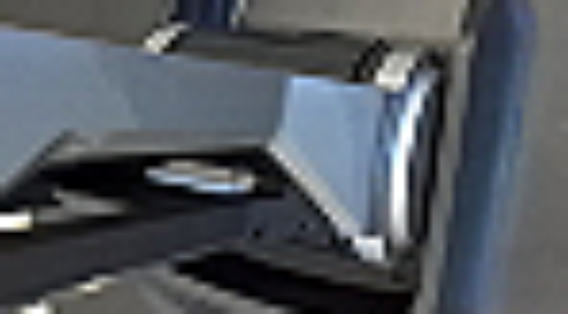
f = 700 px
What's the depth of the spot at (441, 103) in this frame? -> The camera is 367 mm from the spot at (441, 103).
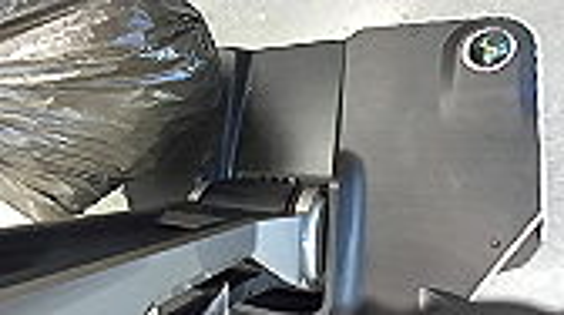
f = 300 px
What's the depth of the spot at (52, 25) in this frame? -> The camera is 280 mm from the spot at (52, 25).
